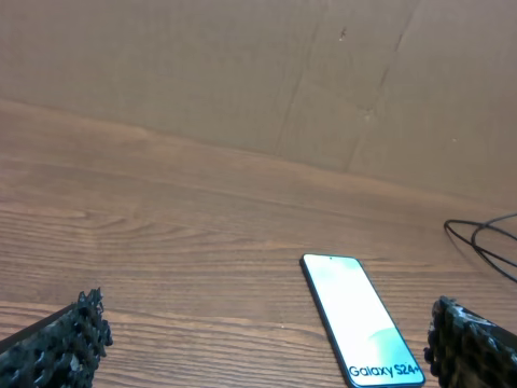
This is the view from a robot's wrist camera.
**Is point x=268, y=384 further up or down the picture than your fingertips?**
down

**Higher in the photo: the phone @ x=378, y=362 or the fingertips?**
the fingertips

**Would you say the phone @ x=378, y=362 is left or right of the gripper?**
right

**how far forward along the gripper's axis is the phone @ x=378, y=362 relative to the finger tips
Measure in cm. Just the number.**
13.6

